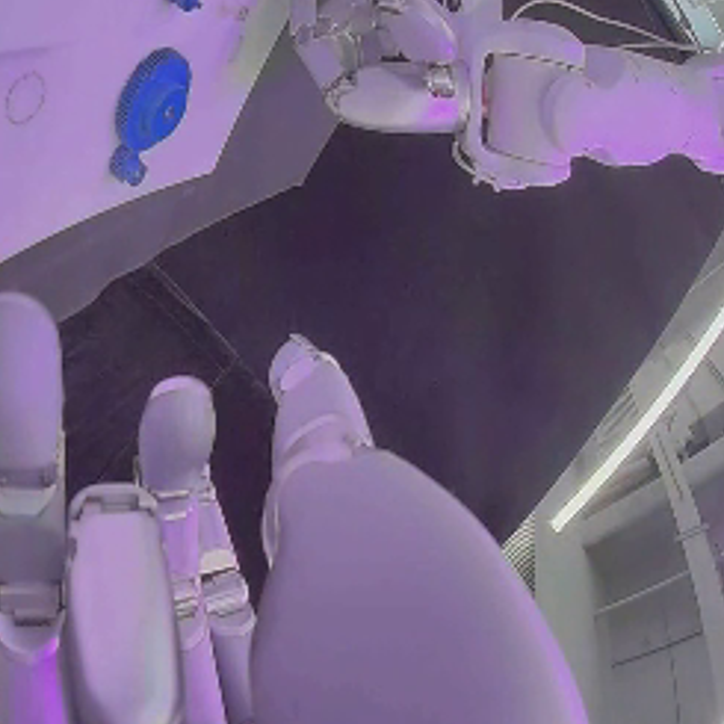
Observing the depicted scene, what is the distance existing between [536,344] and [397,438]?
0.42 m

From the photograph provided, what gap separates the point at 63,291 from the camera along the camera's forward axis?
0.959ft

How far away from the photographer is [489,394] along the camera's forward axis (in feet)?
3.45

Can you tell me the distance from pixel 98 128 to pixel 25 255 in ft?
0.31

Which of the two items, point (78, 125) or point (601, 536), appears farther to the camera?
point (601, 536)

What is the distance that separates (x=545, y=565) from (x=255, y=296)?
188.5 centimetres

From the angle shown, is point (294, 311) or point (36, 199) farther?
point (294, 311)

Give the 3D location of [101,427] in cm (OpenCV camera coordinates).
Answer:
(-56.7, 9.0, 75.8)

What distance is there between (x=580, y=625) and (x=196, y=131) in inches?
103.84

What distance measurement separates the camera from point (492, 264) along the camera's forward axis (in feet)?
3.12

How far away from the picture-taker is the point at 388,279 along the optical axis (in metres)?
0.98

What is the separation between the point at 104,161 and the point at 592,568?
3206 mm

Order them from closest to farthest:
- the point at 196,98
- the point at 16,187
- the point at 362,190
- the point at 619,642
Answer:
the point at 16,187
the point at 196,98
the point at 362,190
the point at 619,642

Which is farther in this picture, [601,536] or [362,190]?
[601,536]

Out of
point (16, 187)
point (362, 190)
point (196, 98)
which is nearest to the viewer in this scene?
point (16, 187)

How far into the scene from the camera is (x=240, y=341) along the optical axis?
3.432ft

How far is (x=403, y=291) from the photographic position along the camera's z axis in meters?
0.99

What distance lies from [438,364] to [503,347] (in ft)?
0.56

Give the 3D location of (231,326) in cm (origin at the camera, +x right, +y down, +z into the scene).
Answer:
(-33.9, -8.3, 103.6)

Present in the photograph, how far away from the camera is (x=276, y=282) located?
100.1cm

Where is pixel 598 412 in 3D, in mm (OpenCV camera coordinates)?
(665, 78, 1039)

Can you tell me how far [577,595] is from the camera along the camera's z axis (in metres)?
2.14

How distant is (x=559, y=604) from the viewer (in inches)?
75.57
